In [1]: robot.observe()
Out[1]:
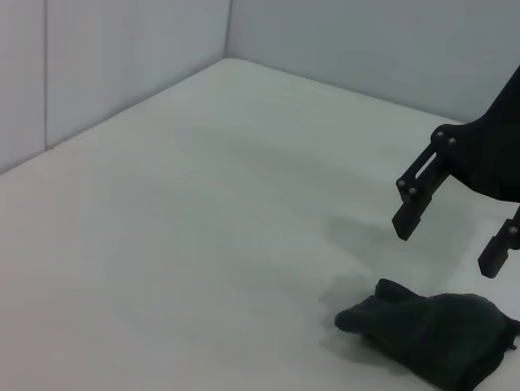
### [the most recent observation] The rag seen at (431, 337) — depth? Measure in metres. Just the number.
0.459

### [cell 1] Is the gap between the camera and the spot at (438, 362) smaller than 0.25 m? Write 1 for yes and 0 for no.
0

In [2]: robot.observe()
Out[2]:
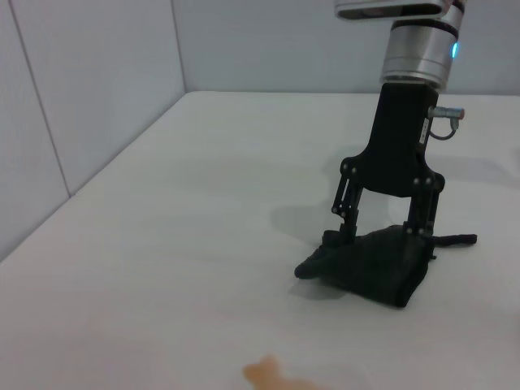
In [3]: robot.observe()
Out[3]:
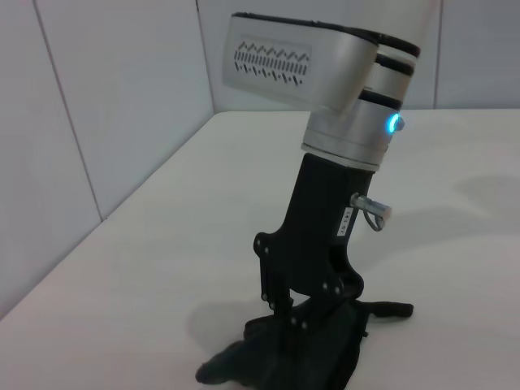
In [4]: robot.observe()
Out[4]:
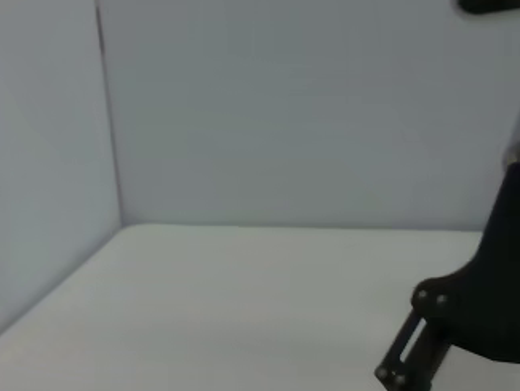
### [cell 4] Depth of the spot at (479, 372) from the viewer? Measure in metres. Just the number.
0.672

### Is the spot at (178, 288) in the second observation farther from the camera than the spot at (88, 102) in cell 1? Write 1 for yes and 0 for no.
0

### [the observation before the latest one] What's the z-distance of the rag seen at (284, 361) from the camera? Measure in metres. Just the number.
0.350

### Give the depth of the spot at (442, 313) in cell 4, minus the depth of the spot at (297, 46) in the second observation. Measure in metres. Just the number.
-0.371

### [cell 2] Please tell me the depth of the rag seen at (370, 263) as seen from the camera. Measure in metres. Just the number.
0.443

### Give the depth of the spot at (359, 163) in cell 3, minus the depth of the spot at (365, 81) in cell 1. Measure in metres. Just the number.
-0.587

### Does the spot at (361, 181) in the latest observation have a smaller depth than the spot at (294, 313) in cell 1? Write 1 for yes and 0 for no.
0

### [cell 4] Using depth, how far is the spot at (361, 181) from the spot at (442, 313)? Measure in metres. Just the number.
0.460

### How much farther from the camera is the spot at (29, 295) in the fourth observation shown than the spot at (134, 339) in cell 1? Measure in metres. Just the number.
0.355

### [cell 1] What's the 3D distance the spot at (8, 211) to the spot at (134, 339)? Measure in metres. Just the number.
0.171

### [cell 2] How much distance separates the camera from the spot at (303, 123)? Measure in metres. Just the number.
0.773

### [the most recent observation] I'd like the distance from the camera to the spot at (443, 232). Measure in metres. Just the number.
0.919

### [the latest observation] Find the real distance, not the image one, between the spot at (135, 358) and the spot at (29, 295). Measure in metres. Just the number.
0.138

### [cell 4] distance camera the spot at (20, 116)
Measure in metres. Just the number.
0.773

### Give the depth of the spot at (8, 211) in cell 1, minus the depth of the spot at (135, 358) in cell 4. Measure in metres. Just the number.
-0.166

